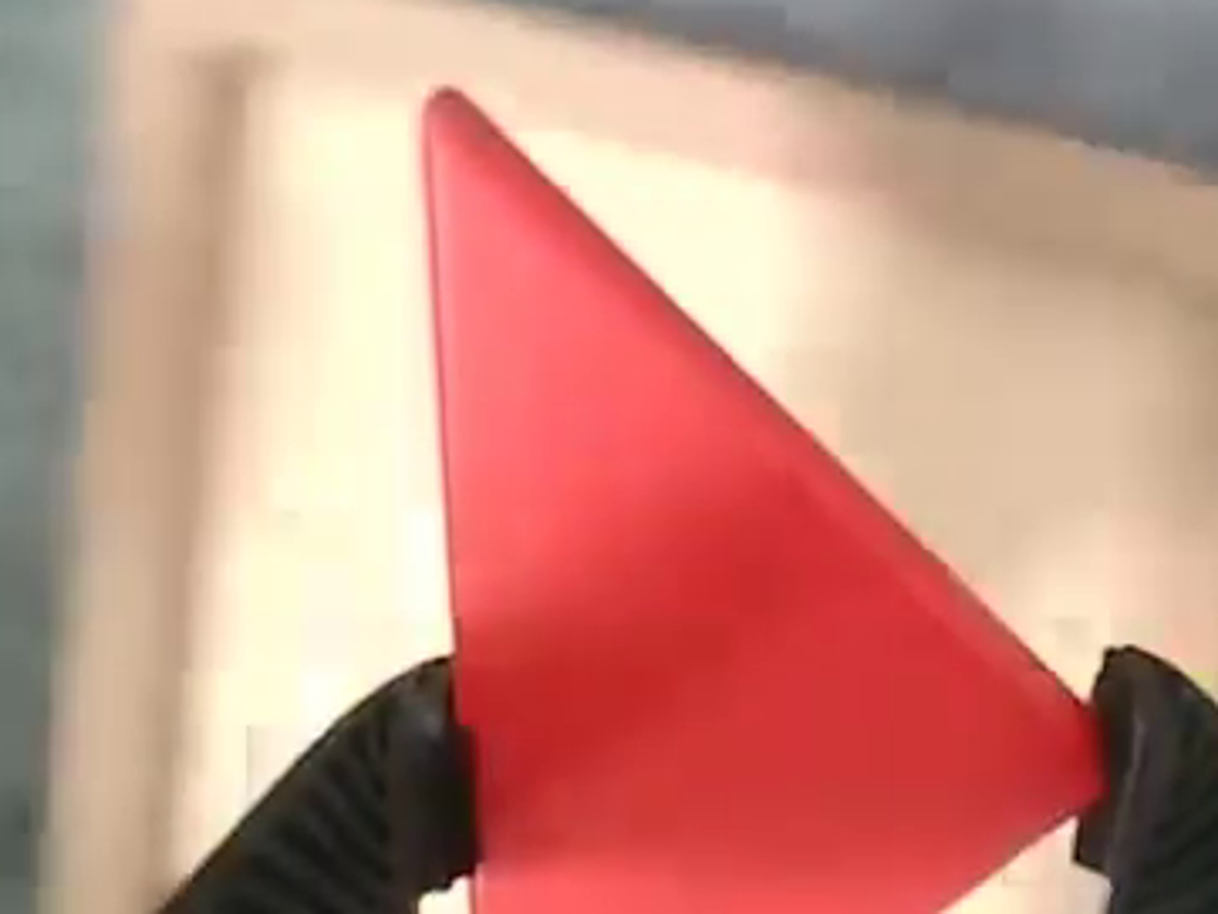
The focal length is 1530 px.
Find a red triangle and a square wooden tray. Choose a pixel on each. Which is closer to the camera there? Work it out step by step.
Red triangle: pixel (635, 561), depth ≈ 10.7 cm
Square wooden tray: pixel (140, 524), depth ≈ 17.0 cm
Comparison: 10.7 < 17.0
Closer to the camera: red triangle
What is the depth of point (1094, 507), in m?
0.17
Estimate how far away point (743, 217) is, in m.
0.16
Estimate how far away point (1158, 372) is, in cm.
16.0
